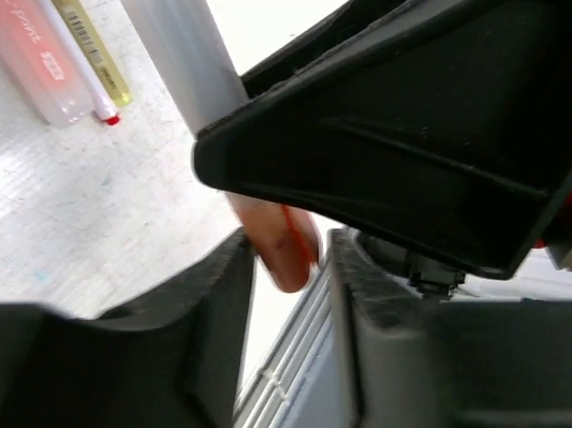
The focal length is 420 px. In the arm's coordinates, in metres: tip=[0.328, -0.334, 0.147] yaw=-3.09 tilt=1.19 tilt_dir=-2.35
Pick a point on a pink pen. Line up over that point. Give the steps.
Pink pen: pixel (5, 13)
Going straight down, the gripper lands at: (70, 197)
Offset right in the picture ≈ -0.027 m
Offset up in the picture ≈ 0.081 m
Picture right, in the arm's axes = (cos(yaw), sin(yaw)) = (cos(-3.09), sin(-3.09)) = (-0.999, -0.052)
Picture up, in the arm's axes = (-sin(yaw), cos(yaw)) = (0.052, -0.999)
Move = offset right × picture right + offset up × picture up = -0.027 × (-0.999, -0.052) + 0.081 × (0.052, -0.999) = (0.031, -0.080) m
New position = tip + move = (0.328, -0.334) + (0.031, -0.080) = (0.359, -0.414) m
Length of the move = √(0.031² + (-0.080)²) = 0.086 m
Lined up to begin with (within 0.02 m)? 0.086 ≥ 0.02, so no
